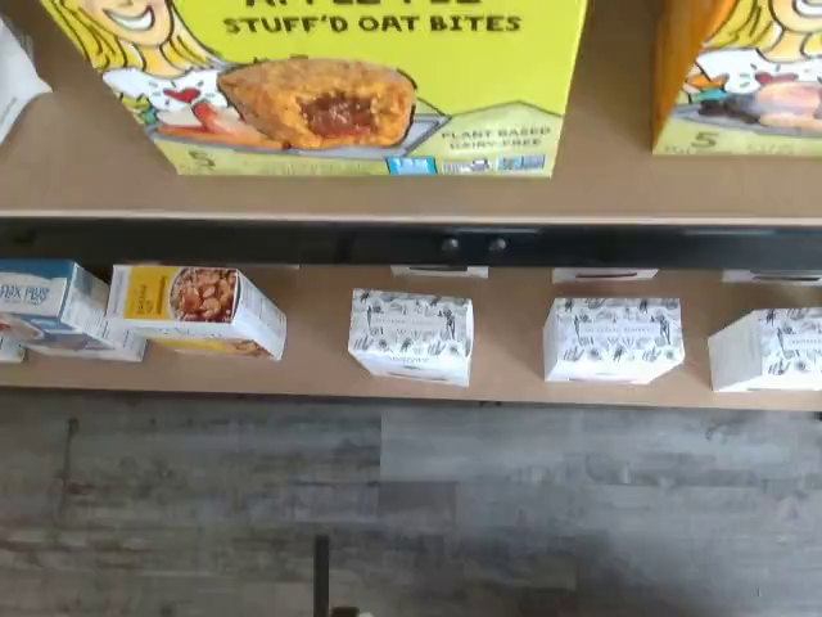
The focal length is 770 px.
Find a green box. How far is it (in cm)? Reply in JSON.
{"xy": [348, 90], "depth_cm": 25.6}
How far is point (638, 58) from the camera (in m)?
0.316
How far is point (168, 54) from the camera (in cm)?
24.2
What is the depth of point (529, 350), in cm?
96.0
